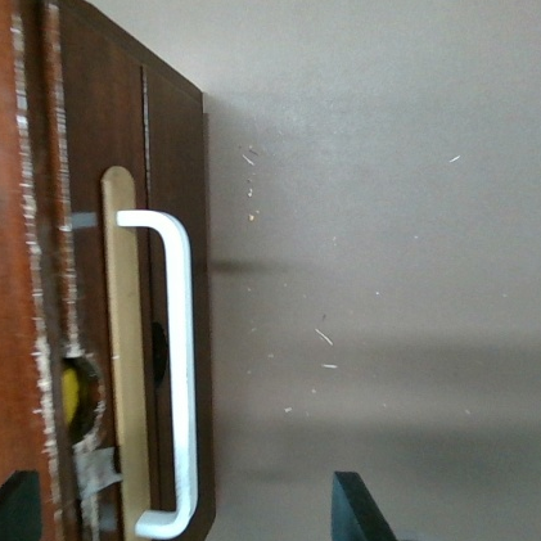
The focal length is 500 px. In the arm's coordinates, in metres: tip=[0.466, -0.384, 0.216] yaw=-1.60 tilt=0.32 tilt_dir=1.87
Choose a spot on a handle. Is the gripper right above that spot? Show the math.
Handle: at (157, 523)
Where the gripper would land: (291, 330)
Error right in the picture ≈ -0.039 m
Error up in the picture ≈ -0.060 m
Picture right, in the arm's axes = (cos(yaw), sin(yaw)) = (cos(-1.60), sin(-1.60)) = (-0.029, -1.000)
Picture up, in the arm's axes = (-sin(yaw), cos(yaw)) = (1.000, -0.029)
Move = error right * picture right + error up * picture up = -0.039 * (-0.029, -1.000) + (-0.060) * (1.000, -0.029) = (-0.059, 0.041) m
Goal = tip + move = (0.466, -0.384) + (-0.059, 0.041) = (0.407, -0.343) m
Distance to move = sqrt((-0.059)^2 + 0.041^2) = 0.072 m
Lined up (within 0.02 m)? 0.072 >= 0.02, so no
